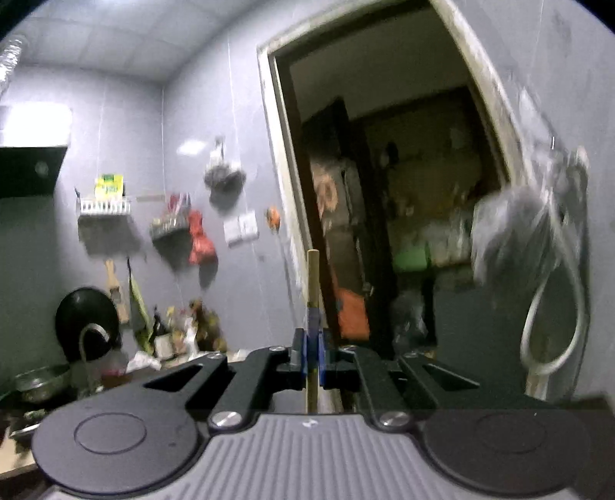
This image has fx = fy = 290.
Input: Compare the depth of the point at x=509, y=348 and the point at x=123, y=147; which is closer to the camera?
Output: point at x=509, y=348
Input: How much further from the camera does the point at x=398, y=348 appear to be than the point at x=108, y=201? In centimeters, please. No need to be exact.
Output: 69
Input: How far does the camera sit from the point at x=117, y=302? In centimeters, please. No need to be exact.
Output: 109
Input: Roughly how far is the point at x=398, y=348 from the point at x=457, y=76 in the actual scene? In centimeters, please. No need to be exact.
Output: 199
Input: How far away does the point at x=457, y=76 sit from the point where this was shot? In centimeters, please. No need to be exact.
Output: 154
Input: How far away does the point at x=172, y=325 sit from the point where this was shot? In centimeters, please. No need to be exact.
Output: 125
